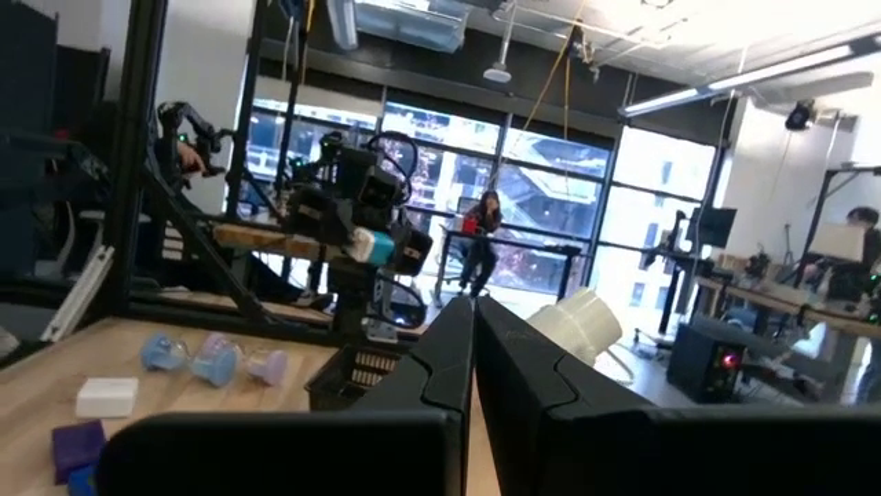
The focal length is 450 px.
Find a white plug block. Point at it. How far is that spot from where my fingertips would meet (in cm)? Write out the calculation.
Where the fingertips would meet: pixel (481, 318), depth ≈ 10.9 cm
White plug block: pixel (105, 397), depth ≈ 43.0 cm
Ahead = object depth - fingertip depth = 43.0 - 10.9 = 32.1 cm
Right of the fingertips ≈ -33.6 cm
Down from the fingertips ≈ 13.3 cm
Straight-line distance = √(ahead² + right² + down²) = √(32.1² + (-33.6)² + 13.3²) = 48.3 cm
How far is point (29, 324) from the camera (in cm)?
59.7
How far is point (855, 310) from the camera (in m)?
2.58
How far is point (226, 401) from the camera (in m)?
0.51
